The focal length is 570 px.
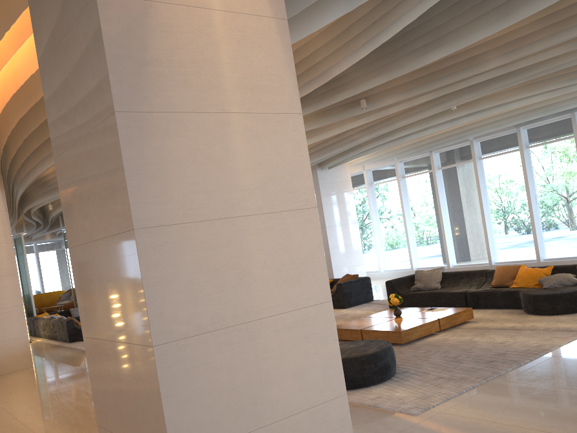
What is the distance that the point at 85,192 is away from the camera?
3.61 meters

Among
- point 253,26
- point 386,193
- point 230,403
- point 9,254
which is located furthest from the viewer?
point 386,193

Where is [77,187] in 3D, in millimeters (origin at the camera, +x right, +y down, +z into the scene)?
(-1345, -185, 3738)

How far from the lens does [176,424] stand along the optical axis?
9.99 ft

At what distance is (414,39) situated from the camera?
6.73 m

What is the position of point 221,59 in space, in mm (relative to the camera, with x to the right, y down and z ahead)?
(-397, -941, 3502)

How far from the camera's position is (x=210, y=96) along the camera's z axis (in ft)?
11.2

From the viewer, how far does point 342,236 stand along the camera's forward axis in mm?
16511

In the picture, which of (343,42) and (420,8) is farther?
(343,42)

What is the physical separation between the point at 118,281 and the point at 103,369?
2.59ft

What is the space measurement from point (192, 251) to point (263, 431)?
115cm

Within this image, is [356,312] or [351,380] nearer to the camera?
[351,380]

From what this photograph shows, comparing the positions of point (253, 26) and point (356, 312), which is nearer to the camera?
point (253, 26)

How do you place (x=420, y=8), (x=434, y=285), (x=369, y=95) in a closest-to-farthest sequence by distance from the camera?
1. (x=420, y=8)
2. (x=369, y=95)
3. (x=434, y=285)

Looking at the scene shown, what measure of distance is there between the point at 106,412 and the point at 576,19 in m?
6.23

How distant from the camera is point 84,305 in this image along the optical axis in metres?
3.91

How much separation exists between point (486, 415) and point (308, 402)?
1897mm

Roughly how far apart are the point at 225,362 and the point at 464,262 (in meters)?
13.5

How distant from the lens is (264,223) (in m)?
3.53

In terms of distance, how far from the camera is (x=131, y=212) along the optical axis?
306 centimetres

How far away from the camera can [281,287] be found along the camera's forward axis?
3.54m

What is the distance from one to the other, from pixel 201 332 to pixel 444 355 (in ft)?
14.5

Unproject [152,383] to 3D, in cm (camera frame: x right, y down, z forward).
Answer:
(-73, 90, 309)
